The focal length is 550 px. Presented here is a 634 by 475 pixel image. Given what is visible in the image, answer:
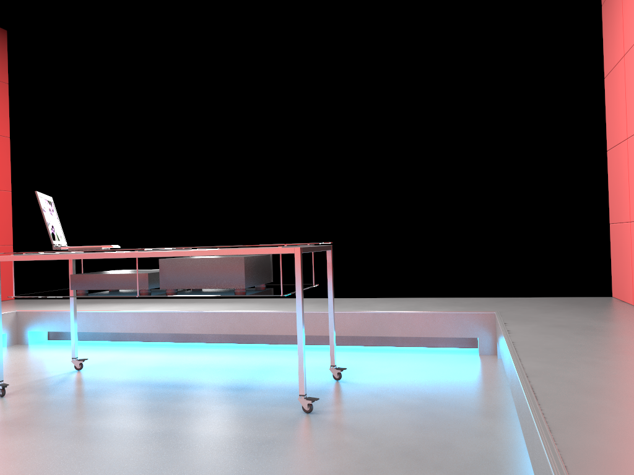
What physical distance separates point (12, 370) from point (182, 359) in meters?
0.97

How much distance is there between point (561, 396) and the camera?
1.50 m

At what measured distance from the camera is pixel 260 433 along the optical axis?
6.60 ft

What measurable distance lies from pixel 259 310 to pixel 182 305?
77 cm

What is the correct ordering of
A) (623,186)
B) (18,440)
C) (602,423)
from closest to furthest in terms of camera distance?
(602,423) → (18,440) → (623,186)

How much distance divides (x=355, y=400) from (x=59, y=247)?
155 cm

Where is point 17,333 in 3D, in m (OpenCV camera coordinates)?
(-2.23, 0.71, 4.09)

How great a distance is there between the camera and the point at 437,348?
3.44 meters

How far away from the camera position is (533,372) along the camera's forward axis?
1.77m

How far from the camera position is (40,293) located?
2.75 meters

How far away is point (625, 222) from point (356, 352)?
1.84 m

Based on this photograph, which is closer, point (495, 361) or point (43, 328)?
point (495, 361)

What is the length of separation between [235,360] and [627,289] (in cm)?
244

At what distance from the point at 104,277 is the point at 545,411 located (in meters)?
2.05

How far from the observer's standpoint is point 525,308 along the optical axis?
3.30 metres

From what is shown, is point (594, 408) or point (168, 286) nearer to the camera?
point (594, 408)

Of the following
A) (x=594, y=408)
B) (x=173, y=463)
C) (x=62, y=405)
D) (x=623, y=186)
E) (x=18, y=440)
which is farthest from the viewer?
(x=623, y=186)

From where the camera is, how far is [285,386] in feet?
8.72

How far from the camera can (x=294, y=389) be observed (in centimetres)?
260

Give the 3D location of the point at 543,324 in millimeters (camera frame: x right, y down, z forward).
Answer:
(1117, 429, 2711)

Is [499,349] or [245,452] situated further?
[499,349]

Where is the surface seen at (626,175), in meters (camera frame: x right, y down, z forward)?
(1.88, -0.37, 3.33)

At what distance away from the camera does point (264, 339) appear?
12.4 ft
